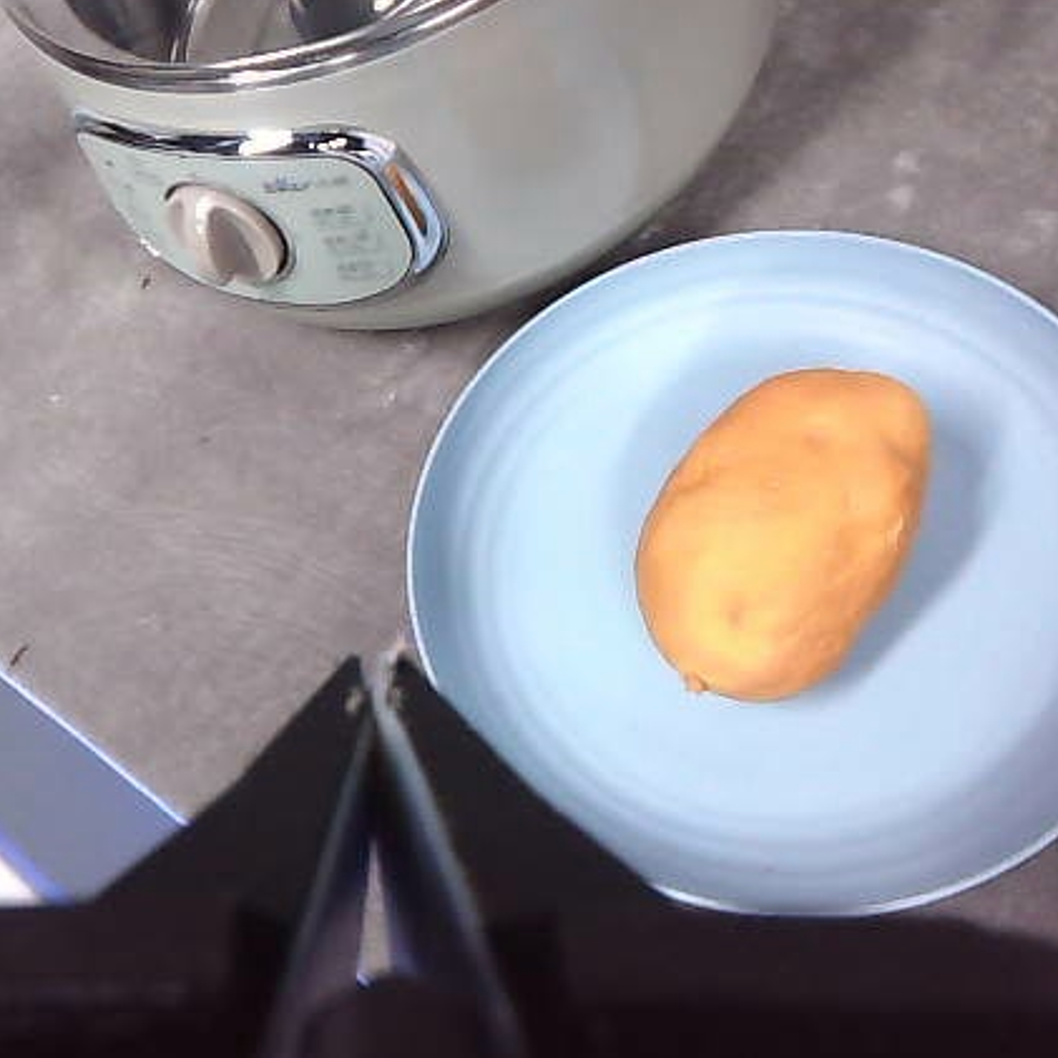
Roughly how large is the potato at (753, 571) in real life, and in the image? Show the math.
Actual span ≈ 9.2 cm
Endpoints: (684, 677), (883, 378)
Span in pixels = √((883 − 684)² + (677 − 378)²) = 359 px
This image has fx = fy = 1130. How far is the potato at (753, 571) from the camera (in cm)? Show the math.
Distance = focal length × actual span / span in pixels = 1130 × 9.2 / 359 = 29.0 cm
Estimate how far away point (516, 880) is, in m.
0.083
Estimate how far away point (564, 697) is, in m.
0.328
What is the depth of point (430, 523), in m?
0.352
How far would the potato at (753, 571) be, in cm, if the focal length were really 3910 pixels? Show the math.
Distance = focal length × actual span / span in pixels = 3910 × 9.2 / 359 = 100.2 cm
